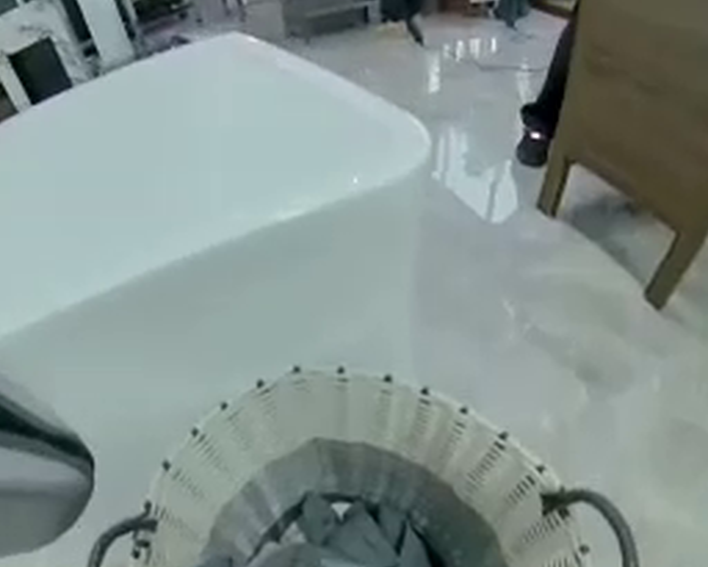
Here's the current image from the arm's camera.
Operator: Need depth of the spot at (117, 233) from the camera. [inches]
Robot: 32.5 in
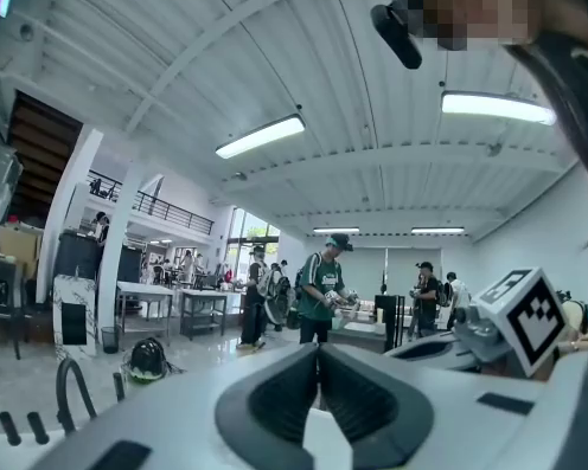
Operator: Need depth of the spot at (219, 214) from the camera. [inches]
Robot: 215.6 in
